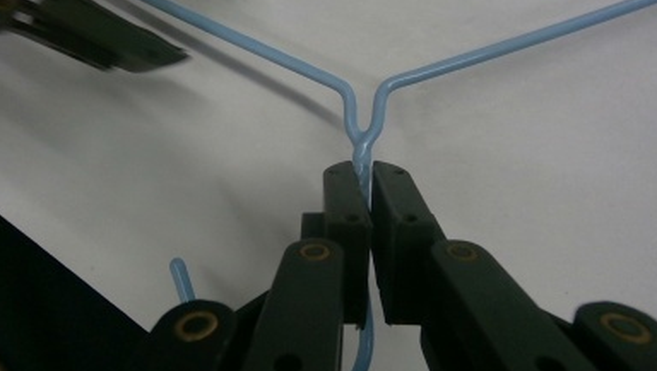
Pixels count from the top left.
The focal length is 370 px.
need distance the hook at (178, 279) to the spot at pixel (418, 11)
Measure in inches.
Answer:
5.7
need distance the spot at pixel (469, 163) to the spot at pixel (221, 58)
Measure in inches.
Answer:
4.2
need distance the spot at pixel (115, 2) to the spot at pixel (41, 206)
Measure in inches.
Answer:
3.6
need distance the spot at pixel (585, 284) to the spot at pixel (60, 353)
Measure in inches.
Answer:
10.4
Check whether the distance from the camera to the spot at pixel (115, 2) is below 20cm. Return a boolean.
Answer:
true
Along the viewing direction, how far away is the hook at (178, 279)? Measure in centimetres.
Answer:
15.1
